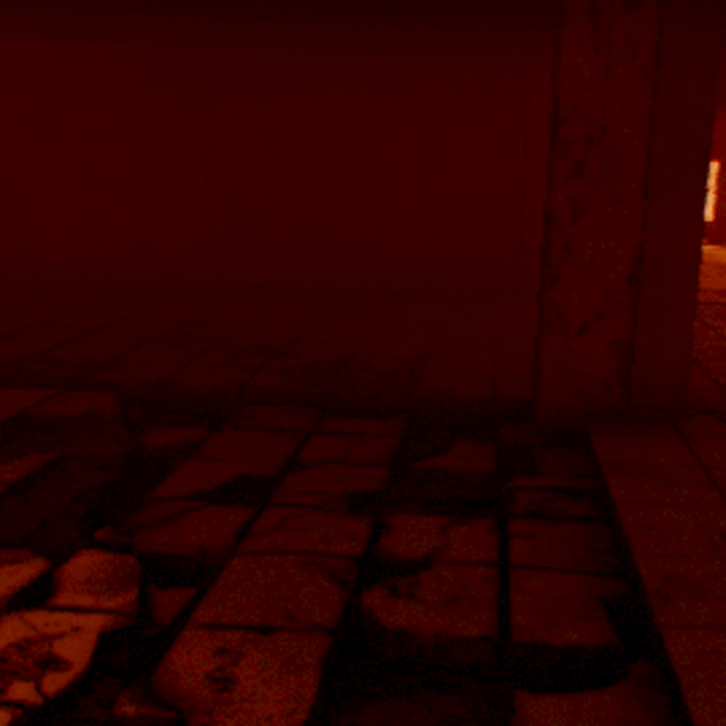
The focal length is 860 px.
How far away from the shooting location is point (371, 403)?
5788 millimetres

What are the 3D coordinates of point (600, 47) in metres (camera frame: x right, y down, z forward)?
(1.41, -1.86, 4.87)

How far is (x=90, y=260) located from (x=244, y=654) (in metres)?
8.76

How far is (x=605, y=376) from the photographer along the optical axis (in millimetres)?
5291

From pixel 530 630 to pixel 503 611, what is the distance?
0.76 ft

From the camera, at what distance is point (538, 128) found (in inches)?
384

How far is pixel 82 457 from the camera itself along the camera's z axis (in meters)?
4.94

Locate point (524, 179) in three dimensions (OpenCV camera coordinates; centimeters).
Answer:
(195, -216, 990)

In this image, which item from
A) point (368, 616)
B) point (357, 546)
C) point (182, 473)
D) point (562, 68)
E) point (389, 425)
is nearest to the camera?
point (368, 616)

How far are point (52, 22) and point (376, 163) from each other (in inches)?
139

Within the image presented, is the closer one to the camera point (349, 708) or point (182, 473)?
point (349, 708)

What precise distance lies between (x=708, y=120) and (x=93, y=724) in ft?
14.3

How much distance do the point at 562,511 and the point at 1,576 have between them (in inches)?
92.6

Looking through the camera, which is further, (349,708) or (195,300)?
(195,300)

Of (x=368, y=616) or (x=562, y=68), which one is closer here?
(x=368, y=616)

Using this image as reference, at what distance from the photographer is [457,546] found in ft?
12.1

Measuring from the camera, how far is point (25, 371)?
6.27 meters

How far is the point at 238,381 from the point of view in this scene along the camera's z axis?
238 inches

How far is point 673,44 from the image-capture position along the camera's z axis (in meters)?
4.79

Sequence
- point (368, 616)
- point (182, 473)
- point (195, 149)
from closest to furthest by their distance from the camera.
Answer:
point (368, 616)
point (182, 473)
point (195, 149)

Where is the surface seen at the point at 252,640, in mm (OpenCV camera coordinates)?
(-340, 919, 3002)

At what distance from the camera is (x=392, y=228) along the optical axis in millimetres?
10279

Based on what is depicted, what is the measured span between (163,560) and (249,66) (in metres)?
7.66
